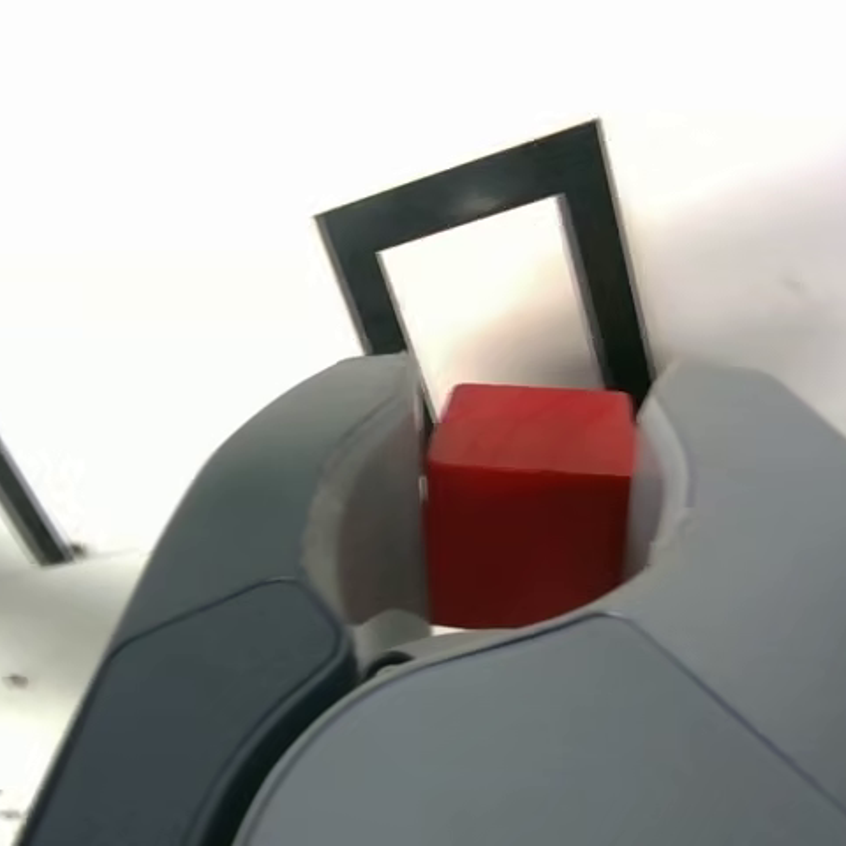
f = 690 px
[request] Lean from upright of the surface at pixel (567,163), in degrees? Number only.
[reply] 90
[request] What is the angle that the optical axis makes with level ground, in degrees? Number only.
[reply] 64
